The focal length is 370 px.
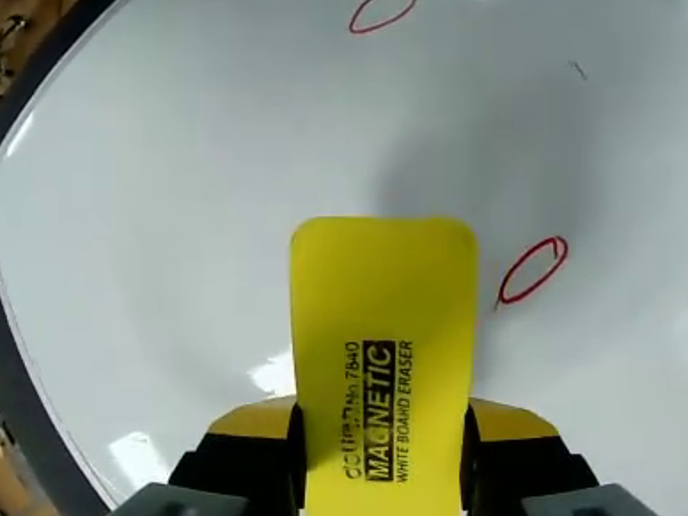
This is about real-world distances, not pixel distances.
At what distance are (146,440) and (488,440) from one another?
225 millimetres

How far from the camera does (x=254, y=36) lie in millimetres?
178

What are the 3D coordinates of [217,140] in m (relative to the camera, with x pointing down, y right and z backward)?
(-0.061, -0.068, -0.183)

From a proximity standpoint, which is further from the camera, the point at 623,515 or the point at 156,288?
the point at 156,288

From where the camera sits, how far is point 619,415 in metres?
0.15

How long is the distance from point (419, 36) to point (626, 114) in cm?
11.8

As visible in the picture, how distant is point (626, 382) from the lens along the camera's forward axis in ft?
0.49

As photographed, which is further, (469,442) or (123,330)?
(123,330)

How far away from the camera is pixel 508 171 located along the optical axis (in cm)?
15.7

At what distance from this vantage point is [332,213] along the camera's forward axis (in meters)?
0.17

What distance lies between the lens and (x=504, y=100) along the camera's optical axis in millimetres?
156

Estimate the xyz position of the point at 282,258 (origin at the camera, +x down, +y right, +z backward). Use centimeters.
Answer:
(0.0, -3.0, -17.9)

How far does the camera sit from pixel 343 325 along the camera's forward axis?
0.294ft

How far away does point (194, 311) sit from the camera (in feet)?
0.62

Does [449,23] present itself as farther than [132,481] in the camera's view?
No

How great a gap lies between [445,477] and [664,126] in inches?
7.99

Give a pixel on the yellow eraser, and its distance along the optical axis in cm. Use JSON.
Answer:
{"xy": [383, 359], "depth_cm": 8.9}

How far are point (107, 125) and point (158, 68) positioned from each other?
51mm
